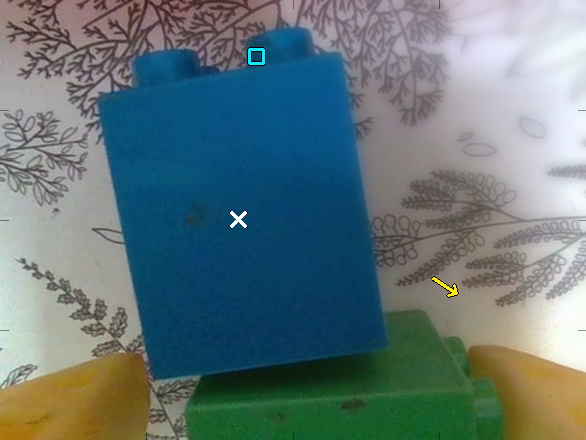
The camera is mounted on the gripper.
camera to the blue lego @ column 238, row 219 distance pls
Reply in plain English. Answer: 6.6 centimeters from the camera.
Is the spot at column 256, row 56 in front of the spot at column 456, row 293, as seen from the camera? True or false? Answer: true
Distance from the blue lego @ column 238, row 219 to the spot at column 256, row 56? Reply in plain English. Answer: Around 2.1 centimeters, point to point.
